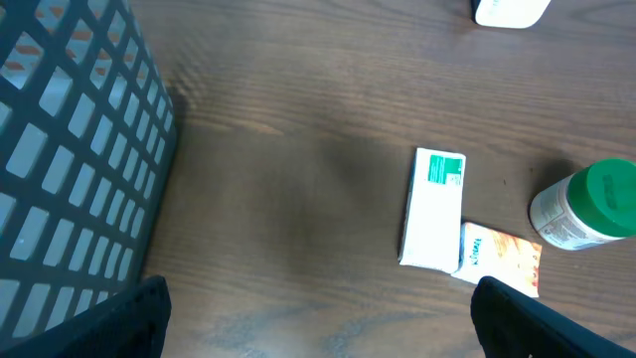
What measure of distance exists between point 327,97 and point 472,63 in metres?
0.200

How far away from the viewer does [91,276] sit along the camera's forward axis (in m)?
0.223

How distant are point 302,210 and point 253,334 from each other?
0.126 meters

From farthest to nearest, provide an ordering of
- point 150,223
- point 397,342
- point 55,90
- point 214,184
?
point 214,184, point 150,223, point 397,342, point 55,90

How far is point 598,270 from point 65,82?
0.468 m

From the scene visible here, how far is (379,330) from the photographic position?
298 millimetres

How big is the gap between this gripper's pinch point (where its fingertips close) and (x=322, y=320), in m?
0.227

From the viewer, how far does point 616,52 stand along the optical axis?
43.1cm

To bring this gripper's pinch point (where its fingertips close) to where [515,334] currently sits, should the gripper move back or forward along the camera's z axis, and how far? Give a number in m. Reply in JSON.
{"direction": "back", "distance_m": 0.019}

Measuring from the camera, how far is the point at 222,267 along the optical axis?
0.317m

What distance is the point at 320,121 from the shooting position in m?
0.384

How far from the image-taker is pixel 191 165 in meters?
0.359

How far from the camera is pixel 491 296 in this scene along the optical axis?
8.6 centimetres

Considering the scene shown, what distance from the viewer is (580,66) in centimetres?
42.2

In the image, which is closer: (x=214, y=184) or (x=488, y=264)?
(x=488, y=264)

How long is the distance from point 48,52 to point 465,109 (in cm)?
39.2

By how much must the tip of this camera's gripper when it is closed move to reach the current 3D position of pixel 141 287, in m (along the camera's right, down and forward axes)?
(-0.047, -0.004, -0.009)

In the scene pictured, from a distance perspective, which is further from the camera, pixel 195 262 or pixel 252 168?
pixel 252 168

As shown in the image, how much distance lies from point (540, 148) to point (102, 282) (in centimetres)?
45.5

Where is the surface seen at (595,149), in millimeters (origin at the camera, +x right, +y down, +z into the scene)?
(323, -35, 375)

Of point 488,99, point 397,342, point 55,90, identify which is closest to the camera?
point 55,90

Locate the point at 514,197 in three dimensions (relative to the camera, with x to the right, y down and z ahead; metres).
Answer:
(0.212, 0.019, 0.350)

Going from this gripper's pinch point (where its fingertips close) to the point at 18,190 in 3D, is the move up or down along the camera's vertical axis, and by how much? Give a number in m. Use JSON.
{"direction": "up", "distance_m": 0.028}

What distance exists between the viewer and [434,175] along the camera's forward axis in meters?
0.332

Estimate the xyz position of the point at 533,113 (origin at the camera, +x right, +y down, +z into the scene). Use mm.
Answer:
(261, -81, 393)

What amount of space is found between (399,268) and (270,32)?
34.5 cm

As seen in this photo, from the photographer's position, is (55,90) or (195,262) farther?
(195,262)
